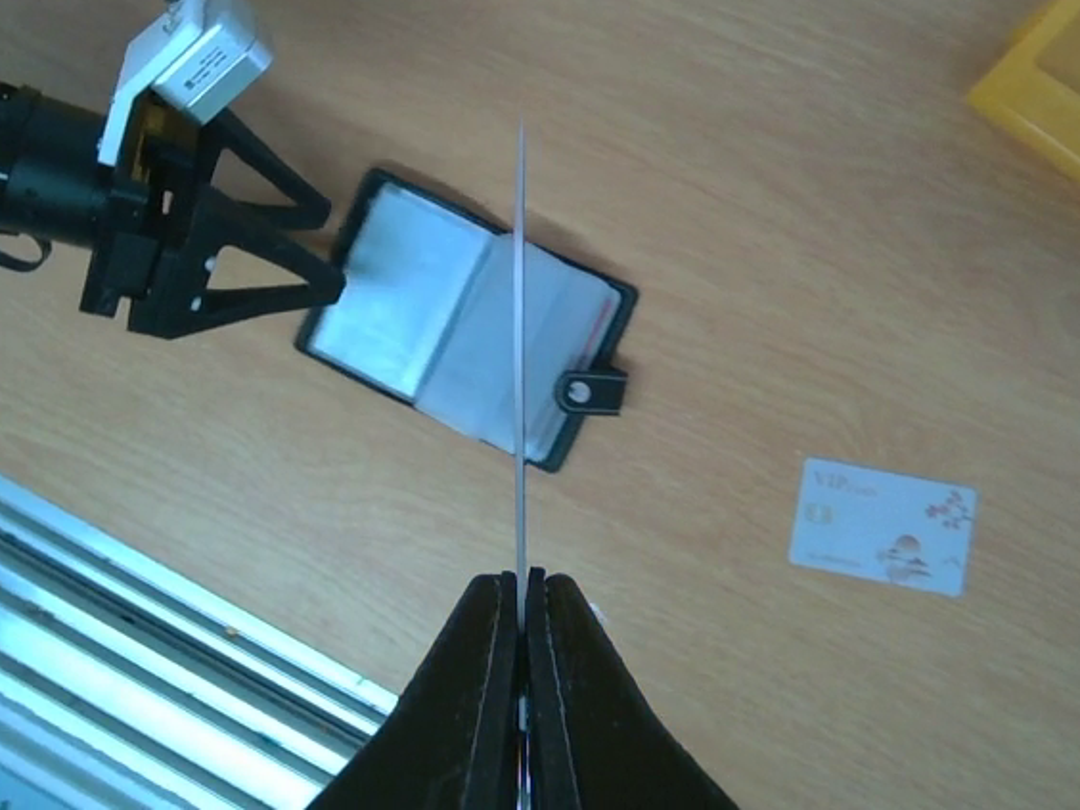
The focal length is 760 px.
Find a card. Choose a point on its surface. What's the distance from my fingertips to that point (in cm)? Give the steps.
Where the fingertips would meet: pixel (522, 612), depth: about 9.5 cm
Card: pixel (870, 523), depth: about 37.4 cm
Ahead = object depth - fingertip depth = 37.4 - 9.5 = 27.9 cm
Right of the fingertips: about 17.6 cm
Down from the fingertips: about 5.6 cm
Straight-line distance = sqrt(ahead^2 + right^2 + down^2) = sqrt(27.9^2 + 17.6^2 + 5.6^2) = 33.5 cm
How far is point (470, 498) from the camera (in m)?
0.388
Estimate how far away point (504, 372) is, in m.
0.384
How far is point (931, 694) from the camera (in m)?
0.366
